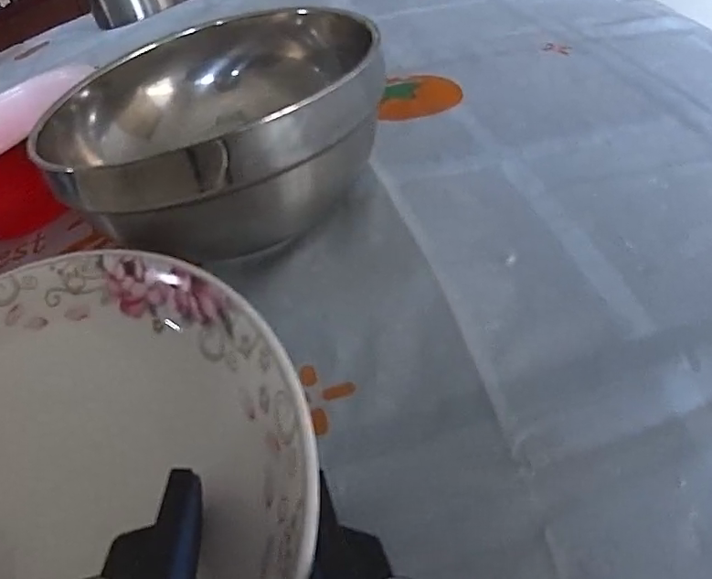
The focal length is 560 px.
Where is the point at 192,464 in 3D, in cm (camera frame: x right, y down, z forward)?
(-3.9, 4.3, 12.9)

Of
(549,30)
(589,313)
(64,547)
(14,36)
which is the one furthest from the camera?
(14,36)

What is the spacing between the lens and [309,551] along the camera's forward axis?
8.5cm

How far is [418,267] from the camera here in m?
0.18

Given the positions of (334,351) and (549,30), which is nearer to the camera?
(334,351)

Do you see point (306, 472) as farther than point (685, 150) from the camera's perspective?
No

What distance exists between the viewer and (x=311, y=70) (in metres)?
0.20

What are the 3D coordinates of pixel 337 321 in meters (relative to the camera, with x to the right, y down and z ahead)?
(-0.005, 0.009, 0.164)

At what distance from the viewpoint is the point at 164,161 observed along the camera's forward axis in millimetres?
137

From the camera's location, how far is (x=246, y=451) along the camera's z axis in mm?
122

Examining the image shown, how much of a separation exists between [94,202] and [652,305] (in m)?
0.17

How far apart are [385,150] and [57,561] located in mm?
194

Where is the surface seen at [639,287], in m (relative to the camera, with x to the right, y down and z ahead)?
(0.089, -0.003, 0.159)

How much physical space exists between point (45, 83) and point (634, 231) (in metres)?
0.30

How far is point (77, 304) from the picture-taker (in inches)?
6.39

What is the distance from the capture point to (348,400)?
0.472ft

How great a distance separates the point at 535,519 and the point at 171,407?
9.6 cm

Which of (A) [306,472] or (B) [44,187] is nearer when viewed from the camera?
(A) [306,472]

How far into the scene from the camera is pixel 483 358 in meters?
0.15

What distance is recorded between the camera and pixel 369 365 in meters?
0.15

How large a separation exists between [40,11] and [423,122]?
2.26m

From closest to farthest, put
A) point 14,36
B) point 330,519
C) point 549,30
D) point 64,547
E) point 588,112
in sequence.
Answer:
point 330,519, point 64,547, point 588,112, point 549,30, point 14,36

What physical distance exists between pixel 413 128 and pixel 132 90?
0.12m
